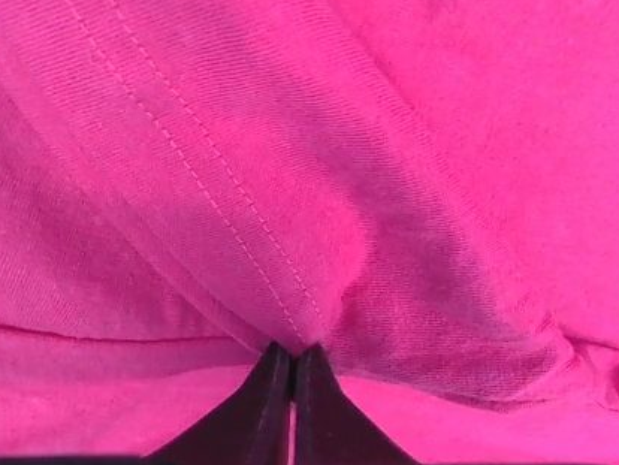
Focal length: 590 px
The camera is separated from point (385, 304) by 135 millimeters.
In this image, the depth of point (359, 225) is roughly 128 millimeters.
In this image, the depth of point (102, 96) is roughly 107 millimeters.
